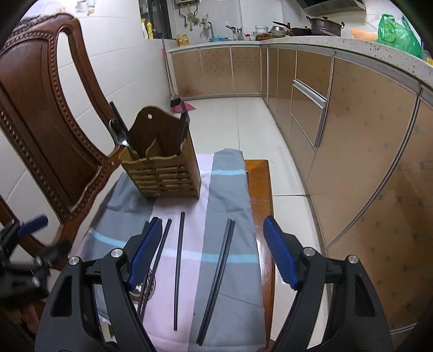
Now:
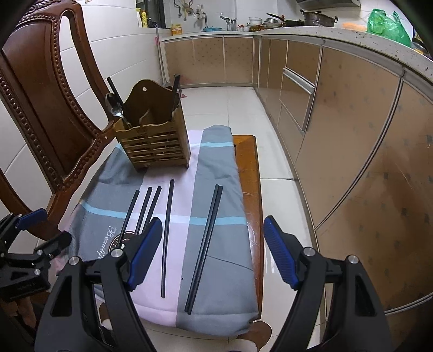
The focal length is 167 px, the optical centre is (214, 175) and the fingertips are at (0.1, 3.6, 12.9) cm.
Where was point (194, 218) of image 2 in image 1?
[206, 255]
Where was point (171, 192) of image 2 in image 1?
[182, 225]
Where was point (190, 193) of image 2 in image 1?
[202, 227]
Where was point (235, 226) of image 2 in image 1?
[247, 264]
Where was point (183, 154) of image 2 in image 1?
[193, 186]
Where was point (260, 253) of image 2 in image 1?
[271, 289]
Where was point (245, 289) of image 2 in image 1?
[255, 324]
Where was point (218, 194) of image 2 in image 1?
[230, 229]
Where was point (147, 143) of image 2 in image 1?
[155, 175]
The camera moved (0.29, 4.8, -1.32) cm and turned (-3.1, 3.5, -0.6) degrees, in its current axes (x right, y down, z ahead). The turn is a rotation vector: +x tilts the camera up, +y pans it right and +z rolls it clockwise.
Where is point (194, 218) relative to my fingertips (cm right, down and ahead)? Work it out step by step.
Match in image 1: (206, 255)
Lens distortion: too large to triangulate
Estimated depth ≈ 28.6 cm
Right of the camera ≈ -3.5 cm
Down from the camera ≈ 7.6 cm
Offset = (right, down, depth) - fingertips = (-3.5, 7.6, 28.6) - (0.1, 3.6, 12.9) = (-3.6, 4.0, 15.7) cm
Between the fingers? no
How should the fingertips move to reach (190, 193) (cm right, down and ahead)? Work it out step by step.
Match in image 1: (202, 227)
Lens distortion: too large to triangulate
Estimated depth ≈ 32.6 cm
Right of the camera = (x - centre x) · depth / focal length = (190 - 214) · 32.6 / 167 = -4.7 cm
Down from the camera = (y - centre y) · depth / focal length = (193 - 175) · 32.6 / 167 = 3.5 cm
Offset = (right, down, depth) - fingertips = (-4.7, 3.5, 32.6) - (0.1, 3.6, 12.9) = (-4.8, -0.1, 19.7) cm
Between the fingers? no
